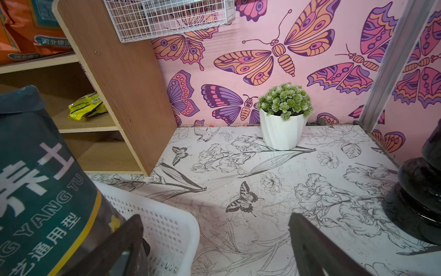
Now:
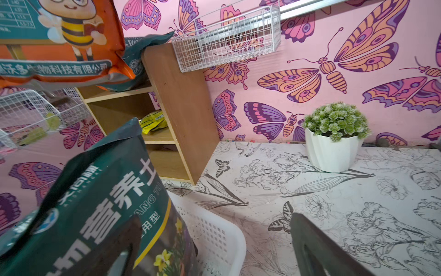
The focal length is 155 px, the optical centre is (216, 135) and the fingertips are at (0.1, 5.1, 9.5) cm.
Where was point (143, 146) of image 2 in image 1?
[48, 127]
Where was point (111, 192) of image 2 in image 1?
out of view
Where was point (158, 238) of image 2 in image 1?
[79, 247]
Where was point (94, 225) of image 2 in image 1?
out of view
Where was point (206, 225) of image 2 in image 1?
[157, 218]
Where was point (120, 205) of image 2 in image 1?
[1, 213]
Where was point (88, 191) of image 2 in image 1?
out of view
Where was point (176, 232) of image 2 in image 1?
[110, 233]
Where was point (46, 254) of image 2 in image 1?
out of view
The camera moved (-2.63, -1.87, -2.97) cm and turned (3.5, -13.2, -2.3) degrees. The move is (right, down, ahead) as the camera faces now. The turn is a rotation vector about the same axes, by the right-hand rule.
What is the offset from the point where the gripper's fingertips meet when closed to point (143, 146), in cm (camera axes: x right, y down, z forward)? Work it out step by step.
Same point in image 1: (48, 127)
Lens distortion: small
With the camera's turn undone = (48, 127) rotated by (-3.5, 13.2, 2.3) degrees = (111, 132)
Shift in x = 111 − 143 = -32 px
Pixels from centre = 111 − 216 = -105 px
Depth = (focal length × move right − pixels from centre × move ahead) ÷ shift = (155 × (-2.63) − (-105) × (-2.97)) ÷ (-32) = (-407.65 − 311.85) ÷ (-32) = -719.5 ÷ (-32) = 22.5 cm
Right of the camera = (x − centre x) × depth ÷ focal length = (143 − 216) × 22.5 ÷ 155 = -10.6 cm
Down from the camera = (y − centre y) × depth ÷ focal length = (146 − 135) × 22.5 ÷ 155 = 1.6 cm
From the fingertips = (right, down, depth) − fingertips = (-10.6, 1.6, 22.5) − (0.1, 5.1, 9.5) = (-10.7, -3.5, 13.0) cm
Would the fingertips close on that exact spot? no
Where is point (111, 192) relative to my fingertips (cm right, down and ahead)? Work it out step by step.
Same point in image 1: out of view, so can't triangulate
Depth ≈ 17.2 cm
Right of the camera ≈ -11.7 cm
Down from the camera ≈ 5.9 cm
From the fingertips = (right, down, depth) − fingertips = (-11.7, 5.9, 17.2) − (0.1, 5.1, 9.5) = (-11.8, 0.8, 7.7) cm
Would the fingertips close on that exact spot? no
